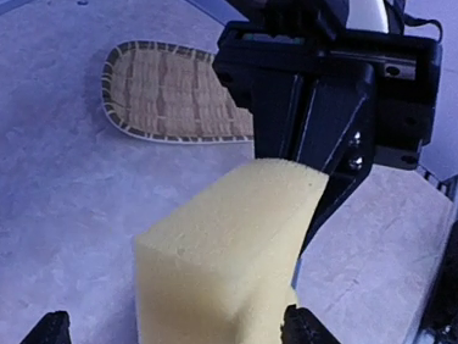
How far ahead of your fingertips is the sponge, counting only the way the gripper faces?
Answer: 1.0 centimetres
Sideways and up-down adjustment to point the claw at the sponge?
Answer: right: 0.9 centimetres / up: 1.3 centimetres
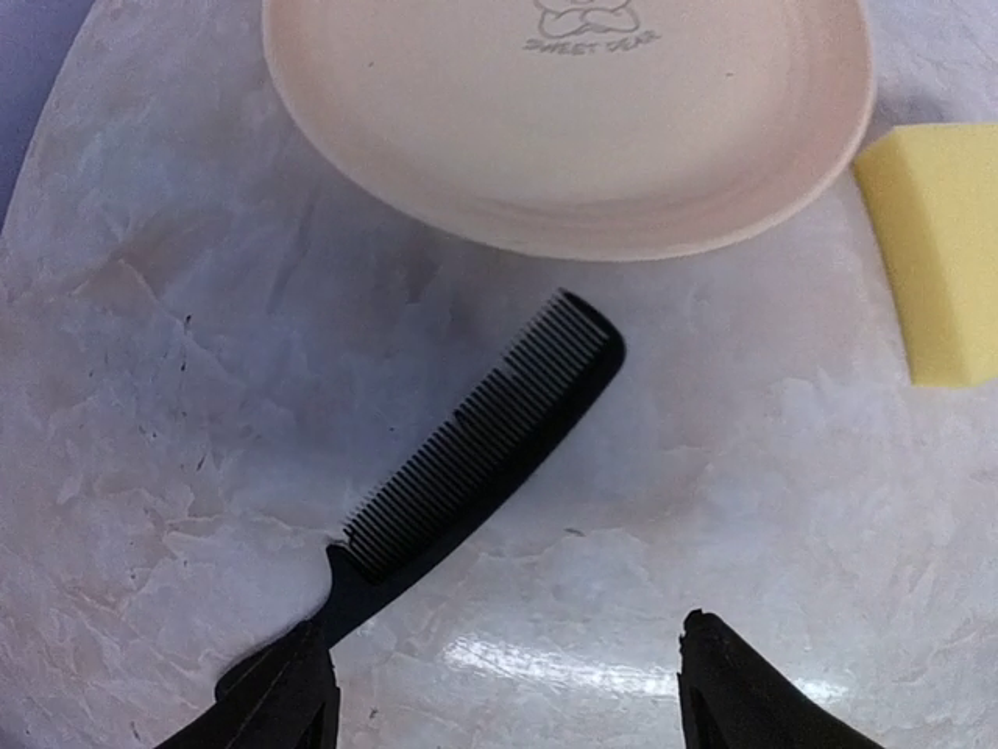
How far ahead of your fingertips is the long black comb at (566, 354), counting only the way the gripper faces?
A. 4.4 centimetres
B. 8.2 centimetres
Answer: B.
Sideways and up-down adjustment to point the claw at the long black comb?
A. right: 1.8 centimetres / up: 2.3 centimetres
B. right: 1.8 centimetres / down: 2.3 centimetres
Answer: A.
